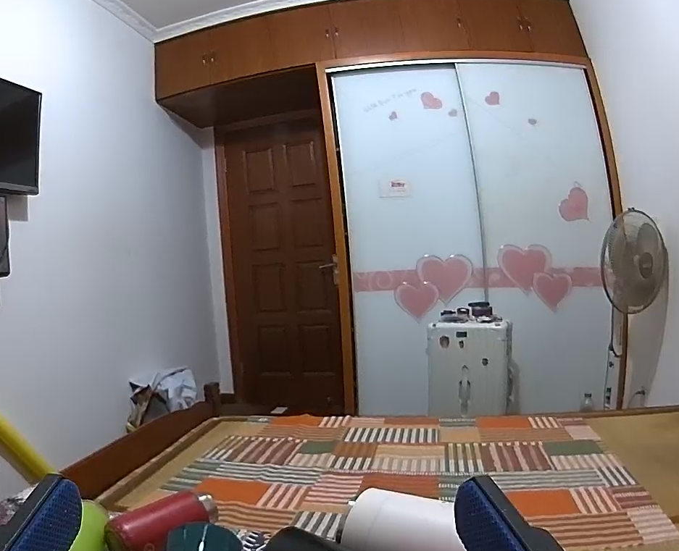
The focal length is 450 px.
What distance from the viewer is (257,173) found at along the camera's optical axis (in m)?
3.06

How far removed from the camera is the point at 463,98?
2.23 meters

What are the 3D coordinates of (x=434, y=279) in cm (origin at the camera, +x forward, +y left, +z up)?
(227.1, -48.6, -0.8)

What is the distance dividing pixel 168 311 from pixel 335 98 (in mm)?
1542

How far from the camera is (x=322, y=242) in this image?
2970 millimetres

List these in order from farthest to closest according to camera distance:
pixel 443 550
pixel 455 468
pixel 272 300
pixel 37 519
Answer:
pixel 272 300 > pixel 455 468 > pixel 443 550 > pixel 37 519

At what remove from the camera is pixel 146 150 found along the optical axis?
92.41 inches

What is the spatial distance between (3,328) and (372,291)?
1.72 metres

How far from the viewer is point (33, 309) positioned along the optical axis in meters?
1.41

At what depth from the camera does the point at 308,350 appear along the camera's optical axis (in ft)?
9.78

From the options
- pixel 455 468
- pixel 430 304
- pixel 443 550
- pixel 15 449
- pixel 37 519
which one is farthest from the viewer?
pixel 430 304

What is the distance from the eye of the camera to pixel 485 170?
2213mm

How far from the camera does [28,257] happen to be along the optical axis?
1.41 metres

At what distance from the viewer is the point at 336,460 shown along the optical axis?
1.11m

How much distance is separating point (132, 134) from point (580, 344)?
2.63m

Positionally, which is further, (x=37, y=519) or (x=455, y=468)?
(x=455, y=468)

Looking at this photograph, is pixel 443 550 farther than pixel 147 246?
No

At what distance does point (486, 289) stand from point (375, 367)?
2.325ft

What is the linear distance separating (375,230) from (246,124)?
140.1cm

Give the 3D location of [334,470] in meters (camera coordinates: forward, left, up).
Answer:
(1.037, 0.003, -0.480)

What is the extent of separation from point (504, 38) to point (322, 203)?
63.44 inches

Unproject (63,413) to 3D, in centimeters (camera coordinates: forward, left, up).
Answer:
(148.2, 109.7, -52.5)

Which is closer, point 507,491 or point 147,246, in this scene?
point 507,491
